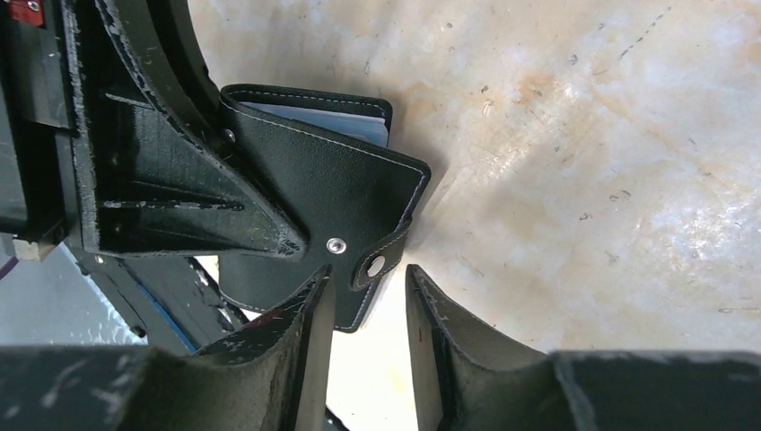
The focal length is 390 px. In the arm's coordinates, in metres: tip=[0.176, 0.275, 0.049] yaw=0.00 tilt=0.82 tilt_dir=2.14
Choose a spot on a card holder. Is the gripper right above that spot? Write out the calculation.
Card holder: at (345, 184)
Where the gripper would land: (392, 259)
Error right in the image ≈ -0.017 m
Error up in the image ≈ 0.032 m
Image right, in the arm's axes = (cos(yaw), sin(yaw)) = (cos(0.00), sin(0.00)) = (1.000, 0.000)
Image up, in the arm's axes = (-sin(yaw), cos(yaw)) = (0.000, 1.000)
Move = error right × image right + error up × image up = -0.017 × (1.000, 0.000) + 0.032 × (0.000, 1.000) = (-0.017, 0.032) m
New position = tip + move = (0.176, 0.275) + (-0.017, 0.032) = (0.159, 0.307) m
Distance to move = √((-0.017)² + 0.032²) = 0.036 m
Lined up (within 0.02 m)? 0.036 ≥ 0.02, so no
